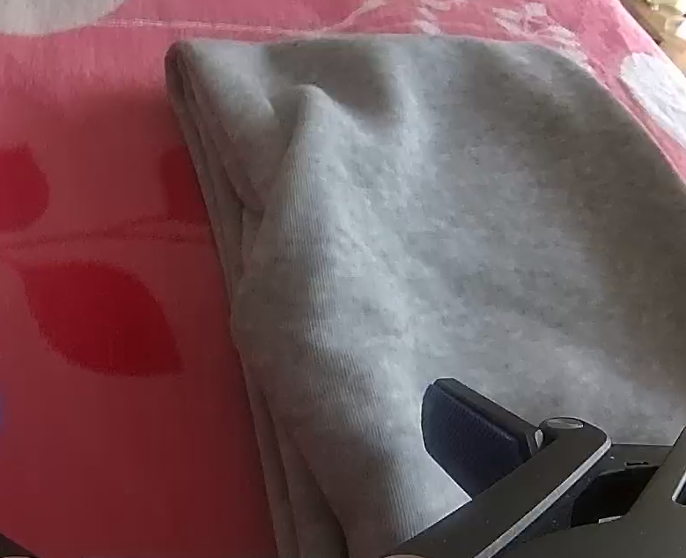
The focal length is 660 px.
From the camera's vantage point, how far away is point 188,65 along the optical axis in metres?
0.241

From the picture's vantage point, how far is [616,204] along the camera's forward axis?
0.876 feet

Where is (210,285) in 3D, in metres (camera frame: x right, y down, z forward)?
(-0.044, 0.002, 0.220)

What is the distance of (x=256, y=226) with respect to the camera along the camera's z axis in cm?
21.0

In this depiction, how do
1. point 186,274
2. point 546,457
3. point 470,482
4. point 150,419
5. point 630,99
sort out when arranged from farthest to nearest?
point 630,99 > point 186,274 > point 150,419 > point 470,482 > point 546,457

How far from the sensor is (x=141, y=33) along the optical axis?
28.8 cm

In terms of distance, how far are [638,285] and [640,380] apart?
4.5cm

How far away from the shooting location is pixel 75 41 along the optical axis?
273 mm

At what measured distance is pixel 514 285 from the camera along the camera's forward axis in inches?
9.20

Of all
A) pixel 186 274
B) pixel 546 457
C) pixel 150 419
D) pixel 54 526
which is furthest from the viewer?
pixel 186 274

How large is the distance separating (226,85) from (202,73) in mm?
14

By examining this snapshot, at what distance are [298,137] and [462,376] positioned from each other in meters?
0.090

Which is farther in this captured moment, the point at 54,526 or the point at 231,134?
the point at 231,134

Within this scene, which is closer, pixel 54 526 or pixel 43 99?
pixel 54 526

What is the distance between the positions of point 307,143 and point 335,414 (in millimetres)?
84

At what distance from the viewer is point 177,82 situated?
0.258m

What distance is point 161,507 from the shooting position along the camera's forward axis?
0.172m

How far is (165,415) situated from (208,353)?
0.085 feet

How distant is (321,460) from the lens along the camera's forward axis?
0.158 metres

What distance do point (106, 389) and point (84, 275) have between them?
0.140 feet

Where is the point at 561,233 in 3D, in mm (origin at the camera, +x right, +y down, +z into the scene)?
(89, -17, 256)

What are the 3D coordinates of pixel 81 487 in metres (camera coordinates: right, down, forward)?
(-0.071, 0.060, 0.168)

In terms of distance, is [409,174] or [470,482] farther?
[409,174]
